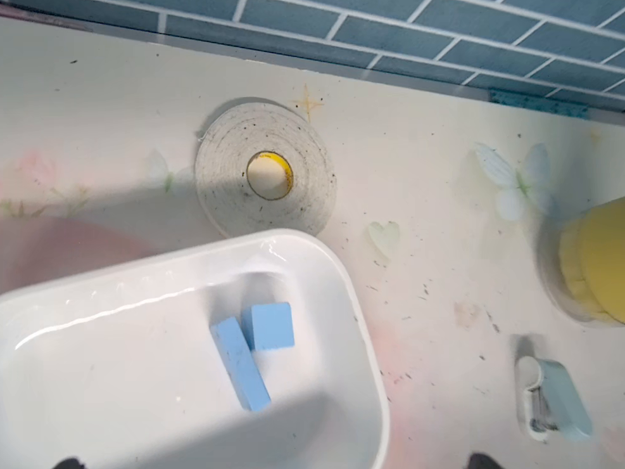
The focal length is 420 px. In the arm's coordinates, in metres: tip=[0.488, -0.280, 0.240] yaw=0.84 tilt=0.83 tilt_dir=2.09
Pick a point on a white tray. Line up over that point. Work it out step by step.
White tray: at (82, 369)
Spot straight below the gripper: (167, 396)
Error right in the picture: about -0.056 m
Error up in the picture: about 0.017 m
Picture right, in the arm's axes = (cos(yaw), sin(yaw)) = (cos(0.84), sin(0.84)) = (0.667, 0.745)
Picture up, in the arm's axes = (-sin(yaw), cos(yaw)) = (-0.745, 0.667)
Move = error right * picture right + error up * picture up = -0.056 * (0.667, 0.745) + 0.017 * (-0.745, 0.667) = (-0.050, -0.030) m
Goal = tip + move = (0.488, -0.280) + (-0.050, -0.030) = (0.438, -0.310) m
Length of the move = sqrt((-0.050)^2 + (-0.030)^2) = 0.058 m
Lined up before the move (within 0.02 m)? 0.058 >= 0.02, so no
